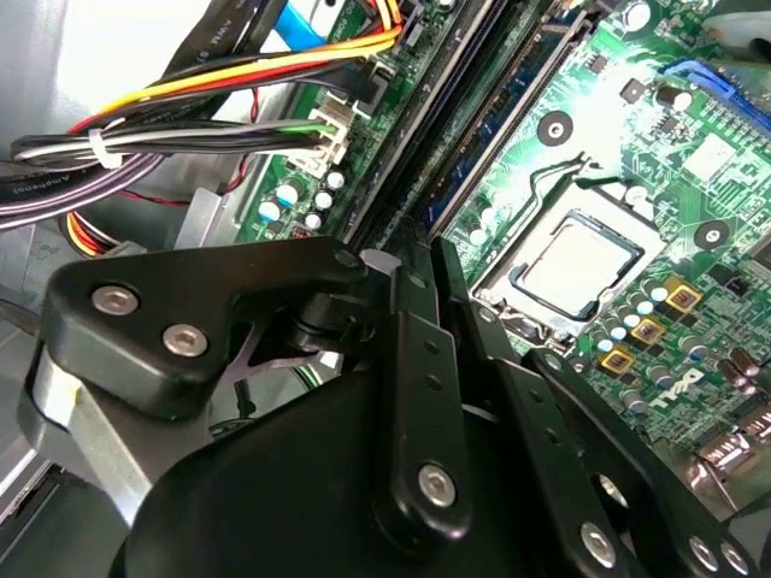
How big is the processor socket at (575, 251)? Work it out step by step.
True span ≈ 5.5 cm
Endpoints: (517, 310), (622, 205)
Span in pixels = sqrt((622 - 517)^2 + (310 - 205)^2) = 148 px
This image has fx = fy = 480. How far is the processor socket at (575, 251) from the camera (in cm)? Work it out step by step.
Depth = focal length * true span / span in pixels = 480 * 5.5 / 148 = 17.8 cm
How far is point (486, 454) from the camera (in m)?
0.086
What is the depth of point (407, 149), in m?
0.161
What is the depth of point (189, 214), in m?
0.191
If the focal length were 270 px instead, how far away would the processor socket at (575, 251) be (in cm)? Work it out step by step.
Depth = focal length * true span / span in pixels = 270 * 5.5 / 148 = 10.0 cm
